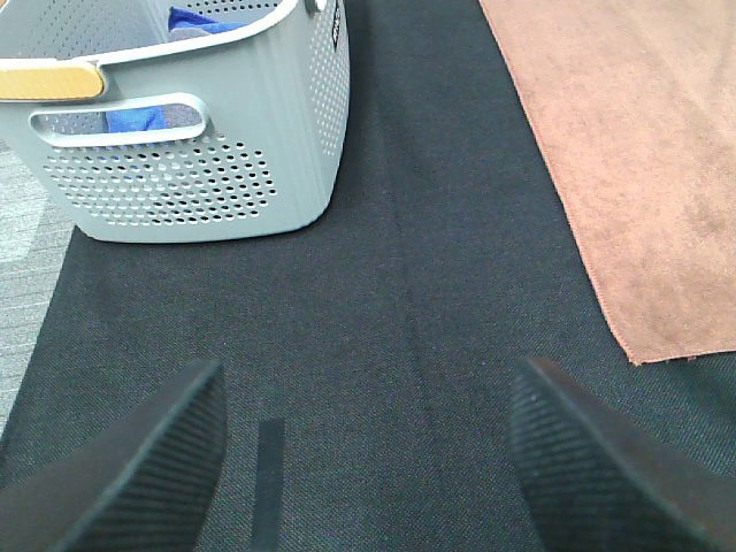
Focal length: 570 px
The spot at (598, 291) is at a depth of 40 centimeters.
Along the camera's viewing axis, the spot at (275, 219) is 46 centimeters out.
Between the spot at (607, 423) and the spot at (133, 366), the one that comes first in depth is the spot at (607, 423).
Looking through the camera, the spot at (615, 343) is about 38 centimeters away.
The spot at (355, 252) is at a depth of 46 centimeters.
